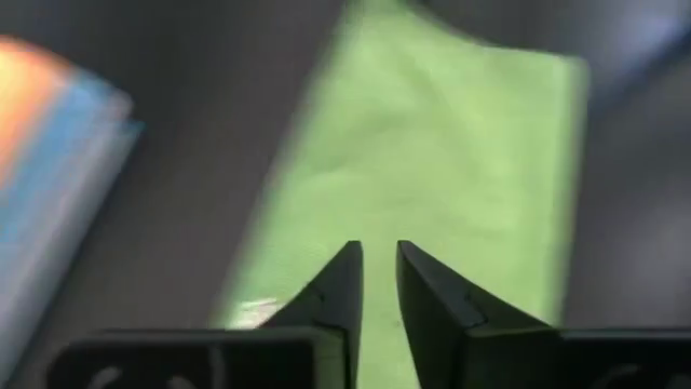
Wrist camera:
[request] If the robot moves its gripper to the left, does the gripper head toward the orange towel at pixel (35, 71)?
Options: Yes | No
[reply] Yes
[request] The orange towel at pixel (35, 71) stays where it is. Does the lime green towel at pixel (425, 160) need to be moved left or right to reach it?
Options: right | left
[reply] left
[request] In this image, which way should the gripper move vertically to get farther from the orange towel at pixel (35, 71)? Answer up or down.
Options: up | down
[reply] down
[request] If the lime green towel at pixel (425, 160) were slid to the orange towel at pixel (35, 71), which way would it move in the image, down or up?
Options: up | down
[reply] up
